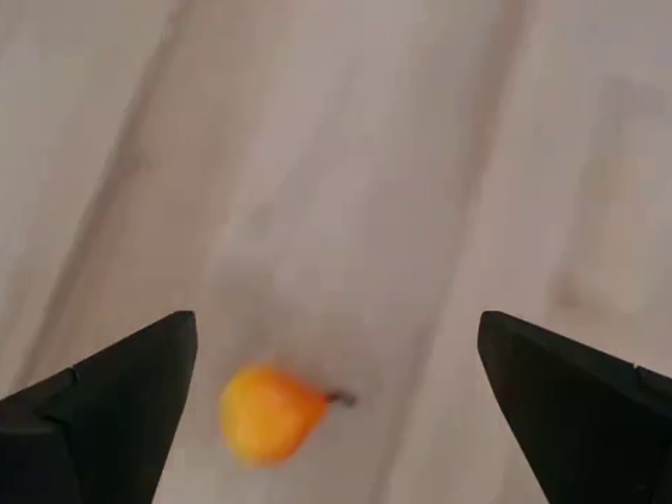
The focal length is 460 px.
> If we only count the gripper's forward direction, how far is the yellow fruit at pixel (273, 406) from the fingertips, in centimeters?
2 centimeters.
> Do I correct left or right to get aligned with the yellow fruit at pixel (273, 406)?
Left.
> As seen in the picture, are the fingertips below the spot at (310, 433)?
No.
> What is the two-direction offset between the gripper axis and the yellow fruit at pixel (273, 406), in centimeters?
2 centimeters left, 4 centimeters down.
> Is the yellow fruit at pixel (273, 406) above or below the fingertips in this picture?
Below.
